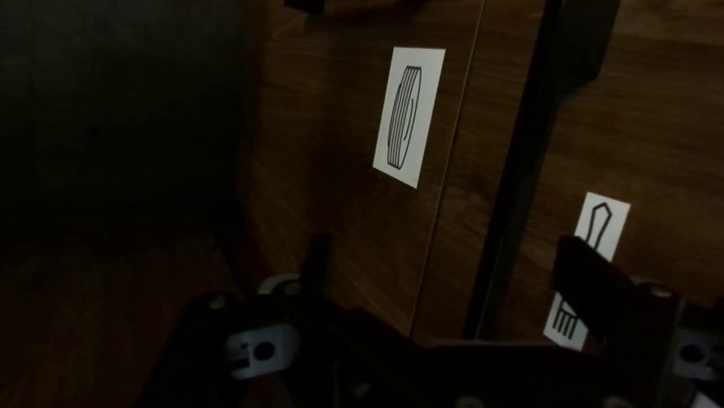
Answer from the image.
Of the surface at (x=155, y=304) and the door at (x=367, y=215), which one is farther from the camera? The surface at (x=155, y=304).
distance from camera to the surface at (x=130, y=301)? About 17.8 inches.
I need to know: is the surface at (x=26, y=109) over 10 inches from the camera? Write 1 for yes and 0 for no. 1
Is it the surface at (x=490, y=136) or the surface at (x=696, y=21) that's farther from the camera? The surface at (x=490, y=136).
Could you estimate how far the surface at (x=125, y=254) is from the camera? About 21.7 inches.
Next, the distance between the door at (x=367, y=215) and the surface at (x=155, y=304). About 10.7 inches.
